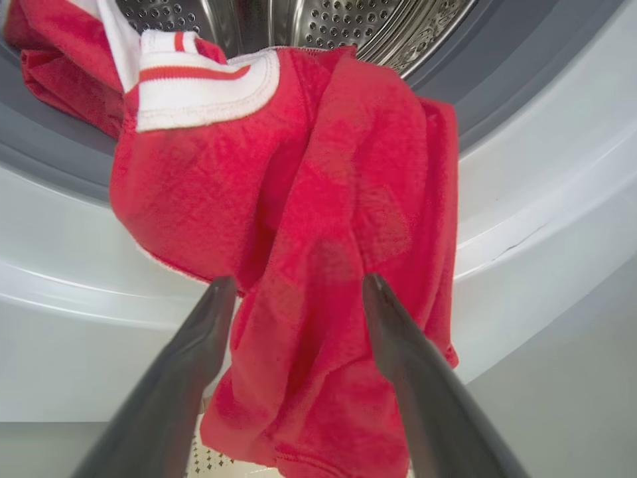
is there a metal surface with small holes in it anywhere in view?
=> yes, there is
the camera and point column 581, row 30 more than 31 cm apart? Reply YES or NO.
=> NO
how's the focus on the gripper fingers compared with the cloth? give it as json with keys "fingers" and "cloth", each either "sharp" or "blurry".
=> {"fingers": "blurry", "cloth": "sharp"}
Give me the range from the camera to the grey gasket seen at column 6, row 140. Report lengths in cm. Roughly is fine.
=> 13
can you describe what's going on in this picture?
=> a red garment with white and red striped trim is hanging out of the drum of what looks like a washing machine. two dark gripper fingers reach in from the bottom, on either side of the hanging fabric. the machine's front is white, with a grey rubber seal around the opening.
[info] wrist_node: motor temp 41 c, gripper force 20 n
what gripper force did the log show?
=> 20 n
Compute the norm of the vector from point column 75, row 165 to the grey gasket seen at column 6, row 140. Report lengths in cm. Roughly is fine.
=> 3
